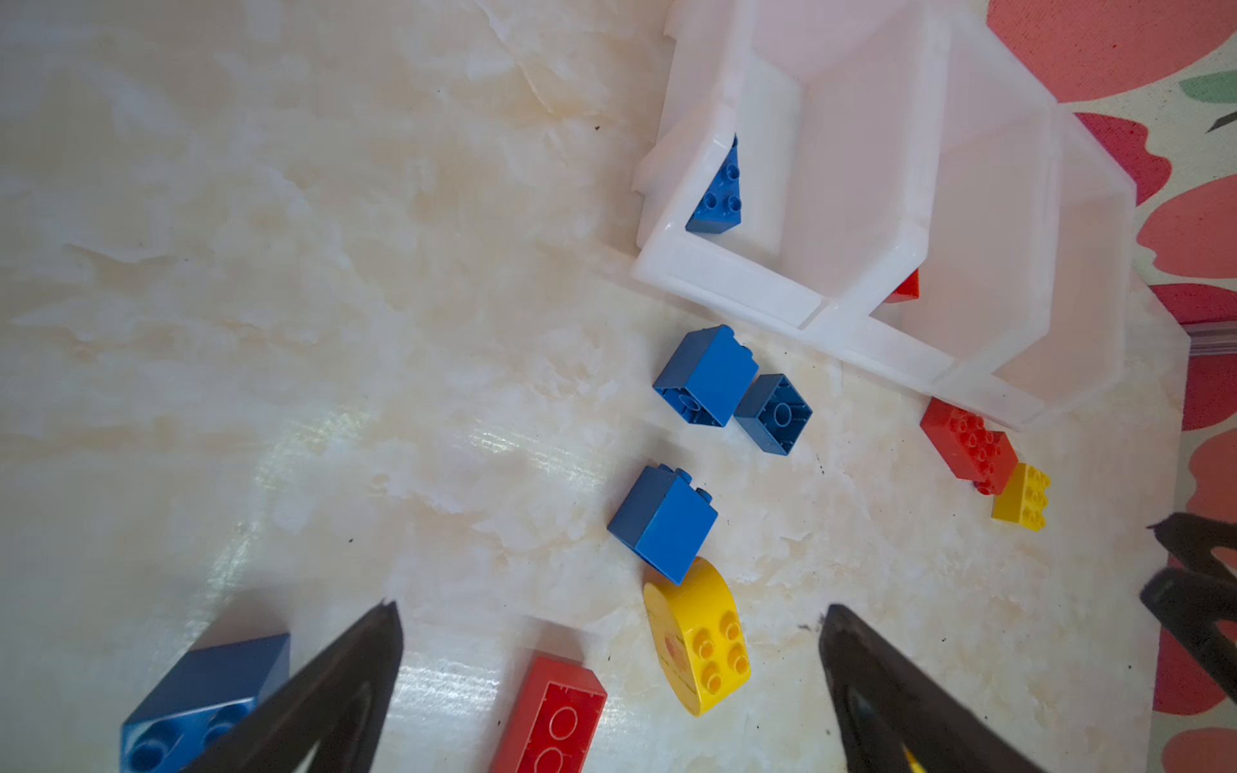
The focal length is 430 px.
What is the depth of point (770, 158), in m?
0.272
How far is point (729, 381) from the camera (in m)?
0.220
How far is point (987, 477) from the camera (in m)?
0.328
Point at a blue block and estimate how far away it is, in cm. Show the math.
Pixel: (663, 519)
Endpoints: (628, 494), (702, 542)
Size in pixels = √((702 - 628)² + (542 - 494)²) = 88 px
True size ≈ 4.2 cm
Distance from the camera = focal length · true size / size in pixels = 430 · 4.2 / 88 = 20.5 cm
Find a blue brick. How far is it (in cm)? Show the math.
Pixel: (706, 377)
Endpoints: (675, 352), (742, 397)
Size in pixels = √((742 - 675)² + (397 - 352)²) = 81 px
True size ≈ 4.1 cm
Distance from the camera = focal length · true size / size in pixels = 430 · 4.1 / 81 = 21.8 cm
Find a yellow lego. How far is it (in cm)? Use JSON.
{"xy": [693, 618], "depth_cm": 20.1}
